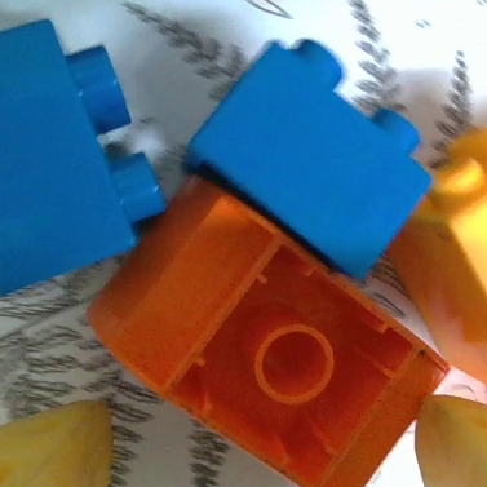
If the blue brick near column 332, row 171 were pushed sideways toward the image's nearest edge, would it go left or right?
Right.
With image x growing to the right, if the target is the red-orange lego near column 224, row 314 and the gripper is at the blue brick near column 332, row 171, is the error (target x minus gripper x) negative or positive?
Negative.
